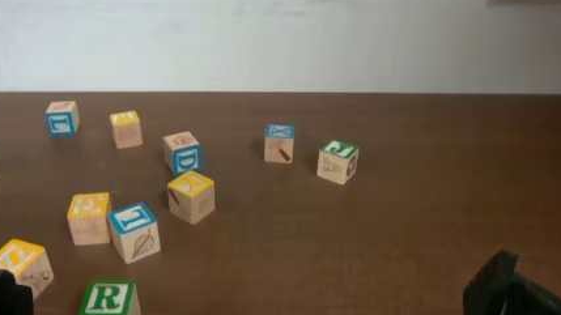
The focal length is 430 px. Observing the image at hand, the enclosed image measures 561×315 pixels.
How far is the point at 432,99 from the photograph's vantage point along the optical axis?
63.4cm

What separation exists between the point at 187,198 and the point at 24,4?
1.319 ft

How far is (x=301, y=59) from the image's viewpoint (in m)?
0.61

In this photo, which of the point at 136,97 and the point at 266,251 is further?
the point at 136,97

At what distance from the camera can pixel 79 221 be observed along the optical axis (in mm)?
323

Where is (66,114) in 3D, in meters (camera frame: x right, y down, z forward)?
(-0.254, -0.051, 0.475)

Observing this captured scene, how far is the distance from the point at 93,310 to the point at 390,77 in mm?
520

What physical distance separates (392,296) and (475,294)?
0.23 m

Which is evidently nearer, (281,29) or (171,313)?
(171,313)

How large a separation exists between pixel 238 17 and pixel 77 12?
22.1 centimetres

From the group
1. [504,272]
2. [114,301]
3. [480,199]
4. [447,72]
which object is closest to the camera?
[504,272]

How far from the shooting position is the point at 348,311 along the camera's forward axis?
30.3 cm

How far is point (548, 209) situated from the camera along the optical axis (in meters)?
0.42

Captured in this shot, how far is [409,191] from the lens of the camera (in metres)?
0.43

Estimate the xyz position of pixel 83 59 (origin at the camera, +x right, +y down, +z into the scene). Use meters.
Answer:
(-0.285, -0.142, 0.578)

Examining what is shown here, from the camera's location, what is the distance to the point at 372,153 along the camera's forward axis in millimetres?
491

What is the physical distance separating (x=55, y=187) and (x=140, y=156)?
0.10 meters

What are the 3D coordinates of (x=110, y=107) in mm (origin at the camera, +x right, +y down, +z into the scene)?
(-234, -68, 558)

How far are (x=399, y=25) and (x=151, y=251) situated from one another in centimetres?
45.5

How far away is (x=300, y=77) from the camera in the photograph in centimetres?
62.6

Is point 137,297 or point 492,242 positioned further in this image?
point 492,242

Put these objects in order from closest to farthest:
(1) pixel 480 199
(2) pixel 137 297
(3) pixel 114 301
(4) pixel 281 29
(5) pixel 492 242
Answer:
1. (3) pixel 114 301
2. (2) pixel 137 297
3. (5) pixel 492 242
4. (1) pixel 480 199
5. (4) pixel 281 29

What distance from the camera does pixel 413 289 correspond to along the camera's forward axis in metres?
0.33
